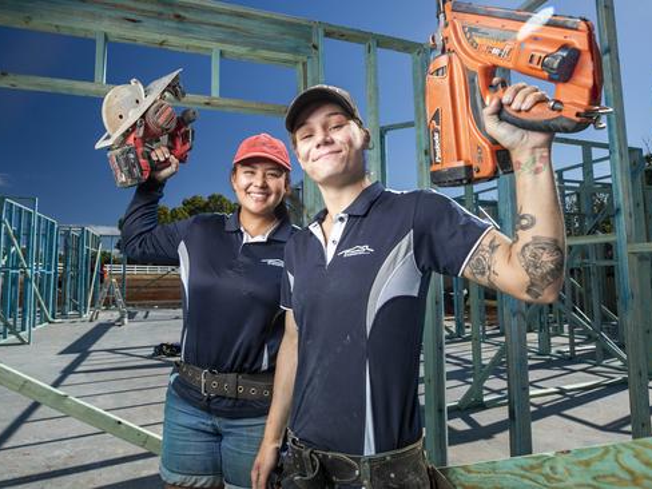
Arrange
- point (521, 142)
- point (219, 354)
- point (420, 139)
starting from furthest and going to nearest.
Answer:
1. point (420, 139)
2. point (219, 354)
3. point (521, 142)

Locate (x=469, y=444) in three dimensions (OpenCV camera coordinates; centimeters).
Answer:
(144, 203, 432)

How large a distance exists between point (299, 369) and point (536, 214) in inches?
31.9

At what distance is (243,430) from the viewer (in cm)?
169

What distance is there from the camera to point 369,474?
111cm

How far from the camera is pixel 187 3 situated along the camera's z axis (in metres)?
3.18

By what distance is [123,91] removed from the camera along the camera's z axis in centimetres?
190

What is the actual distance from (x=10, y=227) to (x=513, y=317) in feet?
36.8

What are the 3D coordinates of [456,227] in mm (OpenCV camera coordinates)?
(362, -47, 1193)

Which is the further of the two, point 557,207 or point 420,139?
point 420,139

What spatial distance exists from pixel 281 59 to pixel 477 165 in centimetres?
285

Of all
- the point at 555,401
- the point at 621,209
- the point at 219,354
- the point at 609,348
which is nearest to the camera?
the point at 219,354

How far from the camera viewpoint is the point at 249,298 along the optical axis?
181 centimetres

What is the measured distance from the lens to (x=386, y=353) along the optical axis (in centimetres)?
119

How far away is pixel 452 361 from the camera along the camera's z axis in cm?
830

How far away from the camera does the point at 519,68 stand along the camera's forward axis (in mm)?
1231

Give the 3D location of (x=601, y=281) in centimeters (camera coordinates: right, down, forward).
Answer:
(771, 104, 1226)

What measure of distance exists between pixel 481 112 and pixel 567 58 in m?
0.26

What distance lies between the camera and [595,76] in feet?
3.49

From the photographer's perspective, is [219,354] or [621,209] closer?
[219,354]

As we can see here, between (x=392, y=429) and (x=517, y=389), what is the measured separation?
2.47 metres

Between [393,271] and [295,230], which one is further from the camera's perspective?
[295,230]

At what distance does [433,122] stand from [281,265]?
0.89 meters
